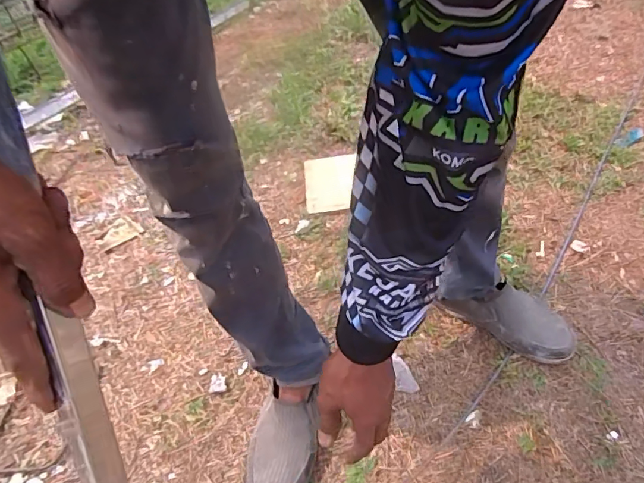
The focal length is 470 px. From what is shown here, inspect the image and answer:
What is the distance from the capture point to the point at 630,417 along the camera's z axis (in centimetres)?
61.3

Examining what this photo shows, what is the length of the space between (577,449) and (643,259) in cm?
42.7

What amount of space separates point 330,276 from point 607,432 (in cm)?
55.7

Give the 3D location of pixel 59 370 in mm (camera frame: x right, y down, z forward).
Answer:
(-159, 83, 314)

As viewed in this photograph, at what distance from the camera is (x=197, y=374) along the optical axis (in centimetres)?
82.8

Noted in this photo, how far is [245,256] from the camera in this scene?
1.871 feet

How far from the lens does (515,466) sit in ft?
1.99

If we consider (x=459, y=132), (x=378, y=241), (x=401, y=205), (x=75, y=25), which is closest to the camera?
(x=459, y=132)

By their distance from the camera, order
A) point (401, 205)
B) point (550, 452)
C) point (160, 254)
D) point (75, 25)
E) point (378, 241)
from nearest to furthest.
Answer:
point (401, 205), point (378, 241), point (75, 25), point (550, 452), point (160, 254)

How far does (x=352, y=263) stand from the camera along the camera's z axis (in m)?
0.37

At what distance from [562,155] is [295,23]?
115.8 cm

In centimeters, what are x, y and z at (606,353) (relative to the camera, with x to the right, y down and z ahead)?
(47.8, 18.8, 69.9)

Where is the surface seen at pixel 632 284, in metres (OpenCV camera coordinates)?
(0.577, 0.078, 0.780)

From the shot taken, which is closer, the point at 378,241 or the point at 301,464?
the point at 378,241

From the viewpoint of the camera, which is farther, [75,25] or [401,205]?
[75,25]

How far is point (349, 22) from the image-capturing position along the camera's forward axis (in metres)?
1.77

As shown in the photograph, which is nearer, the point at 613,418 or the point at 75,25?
the point at 75,25

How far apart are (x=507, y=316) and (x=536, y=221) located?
31.1 centimetres

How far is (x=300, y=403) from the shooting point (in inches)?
27.01

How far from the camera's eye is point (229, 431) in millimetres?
748

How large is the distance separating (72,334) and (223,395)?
0.51 m

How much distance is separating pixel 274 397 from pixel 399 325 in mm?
386

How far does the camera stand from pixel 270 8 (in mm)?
2039
